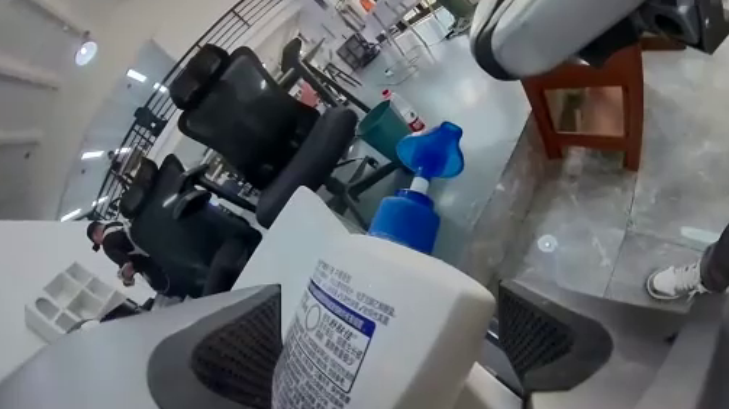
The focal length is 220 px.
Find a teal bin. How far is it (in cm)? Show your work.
Location: (383, 126)
Edge pixels: (372, 146), (402, 119)
Size in the image = √((402 - 372)² + (146 - 119)²) = 40 px
Real size ≈ 19.9 cm
Depth = focal length · real size / size in the image = 220 · 19.9 / 40 = 109.5 cm
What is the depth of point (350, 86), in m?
4.029
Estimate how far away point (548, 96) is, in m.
0.671
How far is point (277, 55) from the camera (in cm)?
595.0
